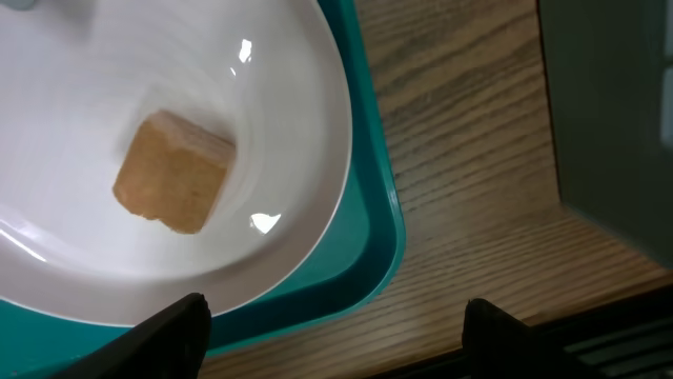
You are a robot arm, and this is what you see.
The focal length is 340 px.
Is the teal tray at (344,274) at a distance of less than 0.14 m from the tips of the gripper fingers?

Yes.

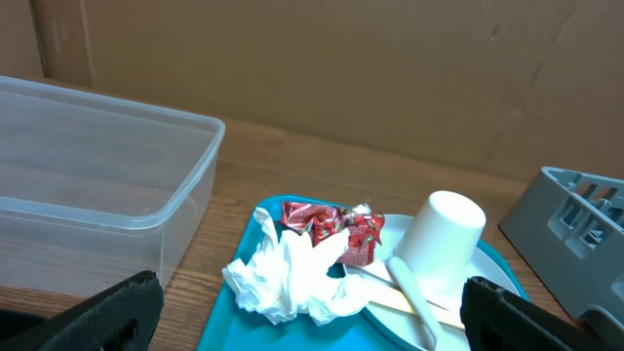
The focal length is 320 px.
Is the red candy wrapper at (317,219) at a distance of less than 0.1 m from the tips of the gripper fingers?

No.

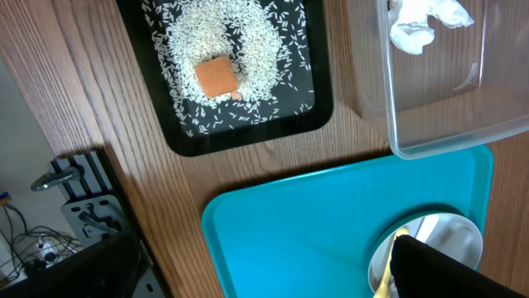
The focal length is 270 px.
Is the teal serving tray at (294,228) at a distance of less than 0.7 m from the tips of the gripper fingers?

Yes.

